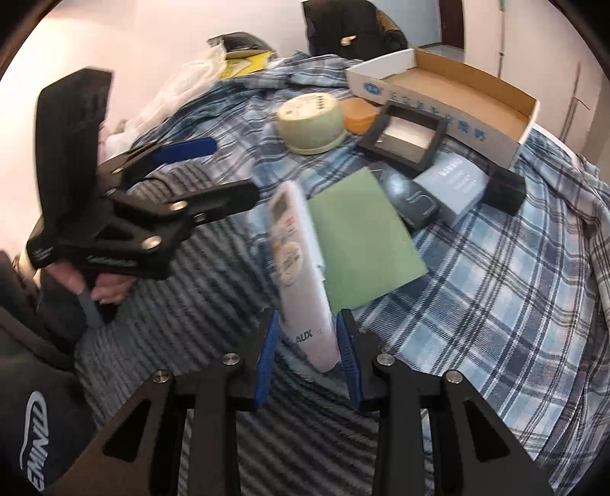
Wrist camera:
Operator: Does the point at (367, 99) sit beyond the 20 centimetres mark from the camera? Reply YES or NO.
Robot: YES
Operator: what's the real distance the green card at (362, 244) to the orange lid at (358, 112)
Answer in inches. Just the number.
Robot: 6.7
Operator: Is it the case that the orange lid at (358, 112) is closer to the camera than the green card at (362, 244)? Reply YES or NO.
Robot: NO
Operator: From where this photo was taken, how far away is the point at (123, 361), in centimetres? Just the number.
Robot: 13.6
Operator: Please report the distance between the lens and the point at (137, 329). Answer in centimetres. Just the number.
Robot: 14.2
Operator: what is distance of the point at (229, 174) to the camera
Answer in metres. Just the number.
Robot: 0.255
